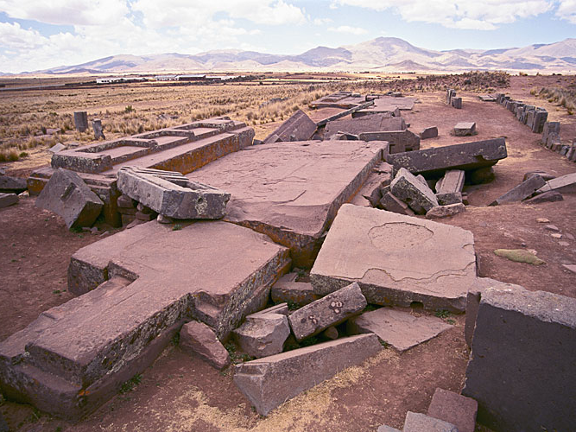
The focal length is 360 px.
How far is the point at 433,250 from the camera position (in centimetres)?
417

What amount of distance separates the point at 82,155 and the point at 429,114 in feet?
47.3

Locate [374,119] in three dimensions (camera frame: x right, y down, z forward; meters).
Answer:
(2.82, -3.14, 11.70)

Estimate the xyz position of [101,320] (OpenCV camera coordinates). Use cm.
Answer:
(-148, 83, 288)

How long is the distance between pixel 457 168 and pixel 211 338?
725 cm

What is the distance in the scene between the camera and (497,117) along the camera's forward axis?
50.9 feet

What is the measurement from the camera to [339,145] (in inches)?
336

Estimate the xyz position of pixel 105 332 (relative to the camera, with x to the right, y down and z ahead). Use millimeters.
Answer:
(-1368, 872, 2718)

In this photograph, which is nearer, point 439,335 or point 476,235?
point 439,335

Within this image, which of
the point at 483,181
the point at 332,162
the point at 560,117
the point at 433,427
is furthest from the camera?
the point at 560,117

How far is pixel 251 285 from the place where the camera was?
3.64 m

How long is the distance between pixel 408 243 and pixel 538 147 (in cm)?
937

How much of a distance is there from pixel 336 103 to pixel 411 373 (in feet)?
58.1

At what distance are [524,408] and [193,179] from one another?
5776mm

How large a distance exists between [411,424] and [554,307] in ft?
3.70

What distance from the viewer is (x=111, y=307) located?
10.1ft

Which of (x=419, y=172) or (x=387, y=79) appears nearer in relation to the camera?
(x=419, y=172)

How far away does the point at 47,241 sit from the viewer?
5.63m

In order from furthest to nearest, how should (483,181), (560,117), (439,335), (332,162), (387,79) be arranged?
(387,79) > (560,117) > (483,181) > (332,162) > (439,335)

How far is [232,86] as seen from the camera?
50148mm

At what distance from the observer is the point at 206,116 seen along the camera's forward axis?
19674 millimetres

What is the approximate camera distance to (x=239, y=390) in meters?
2.74

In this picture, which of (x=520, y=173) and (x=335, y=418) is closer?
(x=335, y=418)
